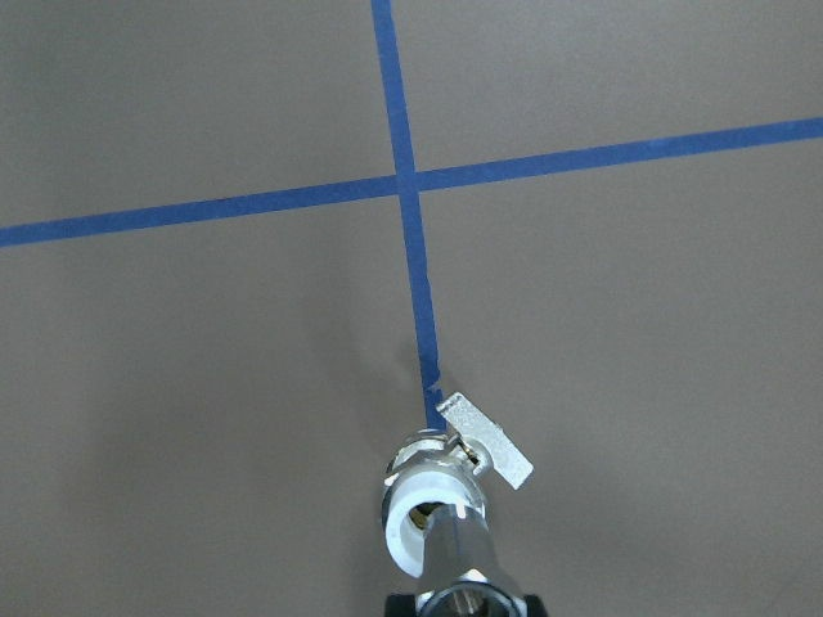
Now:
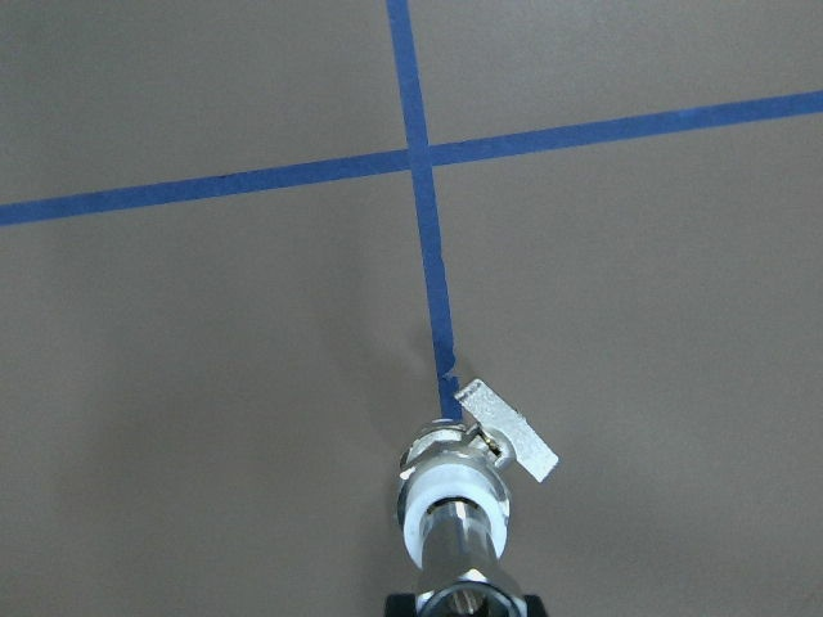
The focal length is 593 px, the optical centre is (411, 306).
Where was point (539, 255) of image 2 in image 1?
[518, 275]
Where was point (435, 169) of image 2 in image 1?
[421, 194]
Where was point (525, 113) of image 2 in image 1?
[505, 142]
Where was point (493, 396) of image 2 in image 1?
[472, 408]
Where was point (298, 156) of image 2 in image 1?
[293, 181]
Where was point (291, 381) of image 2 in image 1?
[284, 392]
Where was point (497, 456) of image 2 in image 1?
[475, 465]
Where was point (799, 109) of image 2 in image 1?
[762, 140]
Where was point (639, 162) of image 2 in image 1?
[612, 188]
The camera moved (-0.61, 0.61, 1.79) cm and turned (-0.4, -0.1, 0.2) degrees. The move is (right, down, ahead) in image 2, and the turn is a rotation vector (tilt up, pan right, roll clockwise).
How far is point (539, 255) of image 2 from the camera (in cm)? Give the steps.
In image 1: (518, 275)
Lens distortion: small
With the camera's turn undone = (518, 275) rotated by (0.4, 0.1, -0.2) degrees = (519, 270)
Disparity in x = 519 − 539 = -20 px
Pixels from centre = 519 − 411 = 108 px
Depth = (focal length × move right − pixels from centre × move ahead) / disparity = (593 × (-0.61) − 108 × 1.79) / (-20) = (-361.73 − 193.32) / (-20) = -555.05 / (-20) = 27.8 cm
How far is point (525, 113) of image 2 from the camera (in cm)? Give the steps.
In image 1: (505, 142)
Lens distortion: small
With the camera's turn undone = (505, 142) rotated by (0.4, 0.1, -0.2) degrees = (506, 137)
Disparity in y = 137 − 113 = 24 px
Pixels from centre = 137 − 306 = -169 px
Depth = (focal length × move down − pixels from centre × move ahead) / disparity = (593 × 0.61 − (-169) × 1.79) / 24 = (361.73 − (-302.51)) / 24 = 664.24 / 24 = 27.7 cm
